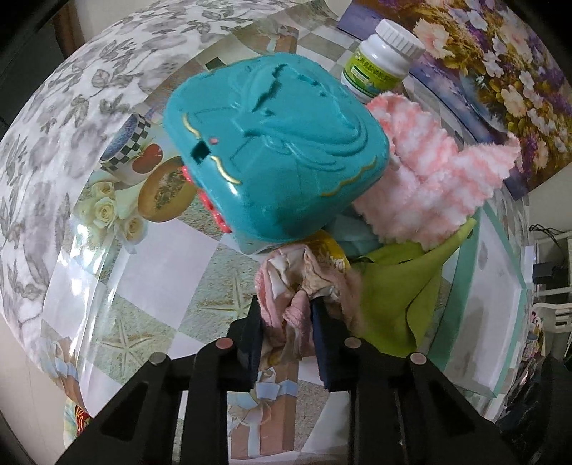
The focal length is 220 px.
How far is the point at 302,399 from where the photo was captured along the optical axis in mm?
124

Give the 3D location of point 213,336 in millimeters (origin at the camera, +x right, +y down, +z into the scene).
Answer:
(-42, 54, 118)

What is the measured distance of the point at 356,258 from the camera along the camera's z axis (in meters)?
0.130

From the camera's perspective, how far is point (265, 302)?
0.100 m

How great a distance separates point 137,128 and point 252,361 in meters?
0.171

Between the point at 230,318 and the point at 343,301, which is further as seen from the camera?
the point at 230,318

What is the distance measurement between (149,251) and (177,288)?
2.9cm

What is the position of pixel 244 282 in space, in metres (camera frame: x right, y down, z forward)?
(-0.024, 0.022, 0.128)

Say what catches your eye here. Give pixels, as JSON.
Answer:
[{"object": "white pill bottle", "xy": [383, 61]}, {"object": "teal plastic box", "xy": [279, 143]}]

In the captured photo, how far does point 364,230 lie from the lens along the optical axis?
5.35 inches

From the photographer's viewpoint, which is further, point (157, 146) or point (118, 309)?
point (157, 146)

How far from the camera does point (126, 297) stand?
107mm

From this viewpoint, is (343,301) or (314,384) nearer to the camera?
(343,301)

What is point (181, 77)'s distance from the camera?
0.441 ft

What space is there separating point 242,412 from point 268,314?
78 millimetres

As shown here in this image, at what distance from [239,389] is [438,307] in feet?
0.599

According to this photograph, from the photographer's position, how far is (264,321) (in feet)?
0.320

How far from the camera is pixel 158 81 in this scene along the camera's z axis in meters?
0.126
